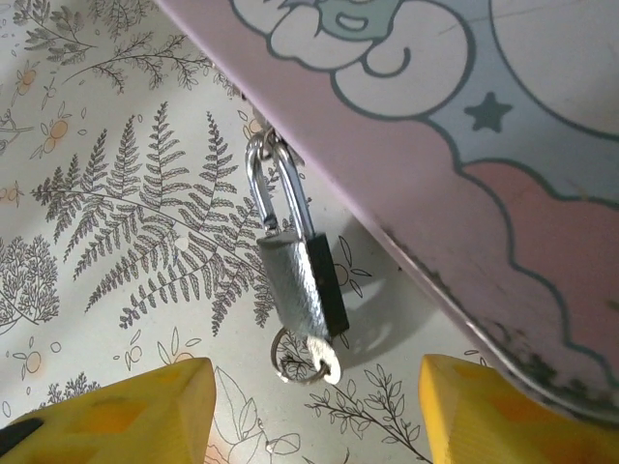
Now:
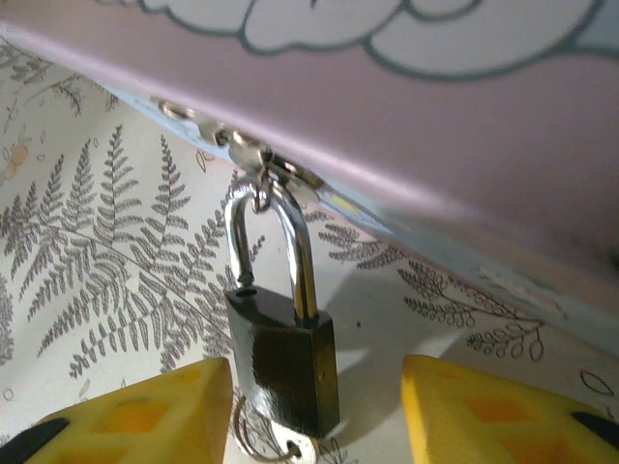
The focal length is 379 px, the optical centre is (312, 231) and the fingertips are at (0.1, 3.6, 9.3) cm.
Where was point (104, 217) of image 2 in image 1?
[151, 185]
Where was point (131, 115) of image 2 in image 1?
[176, 93]
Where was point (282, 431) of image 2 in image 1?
[315, 351]
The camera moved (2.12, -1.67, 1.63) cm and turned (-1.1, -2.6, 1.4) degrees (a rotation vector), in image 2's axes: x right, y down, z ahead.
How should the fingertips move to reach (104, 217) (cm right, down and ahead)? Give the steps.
Match in image 1: (151, 185)
Lens distortion: small
Without the rotation = (151, 185) rotated by (1.1, 2.6, -1.4) degrees = (169, 182)
Disparity in x = 169 - 104 = 65 px
Pixels from centre = 169 - 312 = -143 px
Depth = (focal length × move right - pixels from centre × move ahead) / disparity = (379 × 2.12 - (-143) × 1.63) / 65 = (803.48 - (-233.09)) / 65 = 1036.57 / 65 = 15.9 cm
Right of the camera = (x - centre x) × depth / focal length = (104 - 312) × 15.9 / 379 = -8.7 cm
Down from the camera = (y - centre y) × depth / focal length = (217 - 231) × 15.9 / 379 = -0.6 cm
From the fingertips = (right, down, depth) - fingertips = (-8.7, -0.6, 15.9) - (0.1, 3.6, 9.3) = (-8.8, -4.2, 6.6) cm
Between the fingers? no
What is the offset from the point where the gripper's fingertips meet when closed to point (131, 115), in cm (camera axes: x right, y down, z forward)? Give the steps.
Match in image 1: (176, 93)
Lens distortion: small
Without the rotation = (176, 93) rotated by (1.1, 2.6, -1.4) degrees = (191, 90)
Disparity in x = 191 - 131 = 60 px
Pixels from centre = 191 - 312 = -121 px
Depth = (focal length × move right - pixels from centre × move ahead) / disparity = (379 × 2.12 - (-121) × 1.63) / 60 = (803.48 - (-197.23)) / 60 = 1000.71 / 60 = 16.7 cm
Right of the camera ≈ -8.1 cm
Down from the camera ≈ -5.2 cm
From the fingertips = (right, down, depth) - fingertips = (-8.1, -5.2, 16.7) - (0.1, 3.6, 9.3) = (-8.2, -8.8, 7.4) cm
Between the fingers? no
